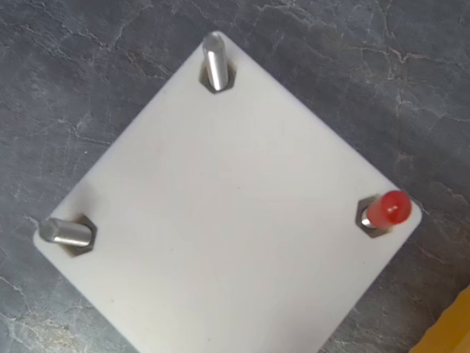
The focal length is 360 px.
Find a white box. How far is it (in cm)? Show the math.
Location: (222, 228)
Edges: (132, 345), (325, 124)
Size in the image = √((325 - 132)² + (345 - 124)²) = 293 px
Real size ≈ 10.6 cm
Distance from the camera = focal length × real size / size in the image = 360 × 10.6 / 293 = 13.0 cm
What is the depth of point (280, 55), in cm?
26.0
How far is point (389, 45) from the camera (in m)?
0.259
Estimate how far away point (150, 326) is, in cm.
13.4
